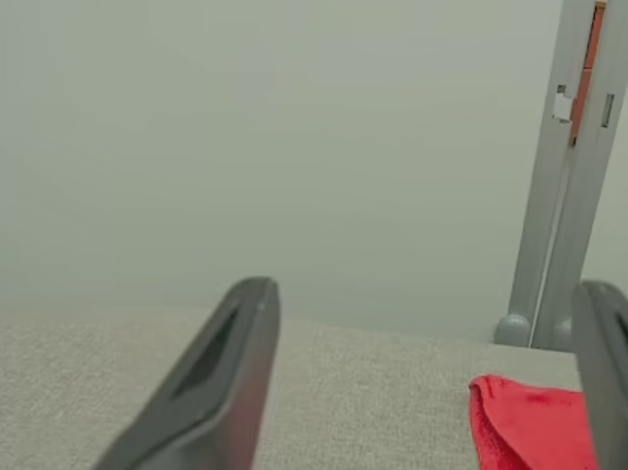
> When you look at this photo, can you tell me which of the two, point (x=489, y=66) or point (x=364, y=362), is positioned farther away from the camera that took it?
point (x=489, y=66)
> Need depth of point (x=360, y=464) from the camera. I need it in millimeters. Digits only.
358
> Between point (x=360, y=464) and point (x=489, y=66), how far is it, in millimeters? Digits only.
489
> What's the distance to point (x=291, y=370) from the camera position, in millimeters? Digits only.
442
